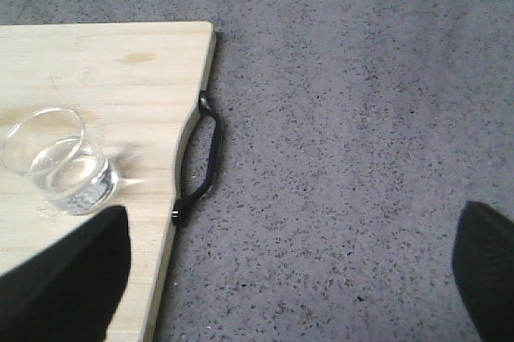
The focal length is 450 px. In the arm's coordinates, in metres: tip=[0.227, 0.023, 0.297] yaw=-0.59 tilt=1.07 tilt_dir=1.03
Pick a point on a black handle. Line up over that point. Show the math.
Black handle: pixel (182, 206)
Where the gripper would land: below the picture
Offset right in the picture ~ -0.096 m
Offset up in the picture ~ 0.103 m
Picture right, in the arm's axes = (cos(yaw), sin(yaw)) = (cos(-0.59), sin(-0.59)) = (0.831, -0.556)
Picture up, in the arm's axes = (-sin(yaw), cos(yaw)) = (0.556, 0.831)
Move = offset right * picture right + offset up * picture up = -0.096 * (0.831, -0.556) + 0.103 * (0.556, 0.831) = (-0.023, 0.139) m
Goal = tip + move = (0.227, 0.023) + (-0.023, 0.139) = (0.204, 0.162) m
Length of the move = sqrt((-0.023)**2 + 0.139**2) = 0.141 m
Lined up already (within 0.02 m)? 0.141 >= 0.02, so no
